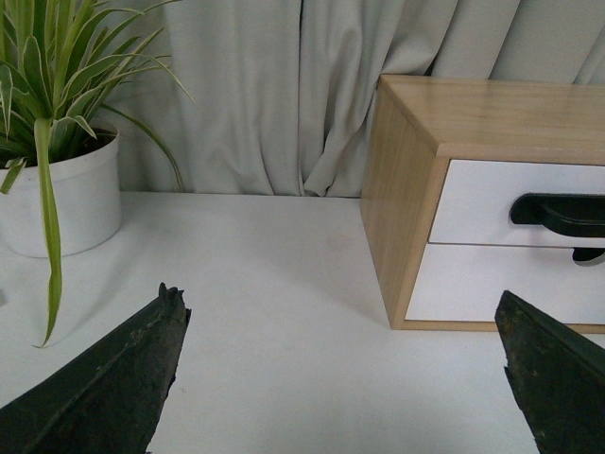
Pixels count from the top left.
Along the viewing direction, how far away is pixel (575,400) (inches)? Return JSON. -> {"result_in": 2.9}
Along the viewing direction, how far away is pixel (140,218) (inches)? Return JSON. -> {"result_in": 22.4}
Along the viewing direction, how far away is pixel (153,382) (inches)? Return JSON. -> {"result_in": 3.2}
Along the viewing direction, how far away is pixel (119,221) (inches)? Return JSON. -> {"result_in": 21.2}
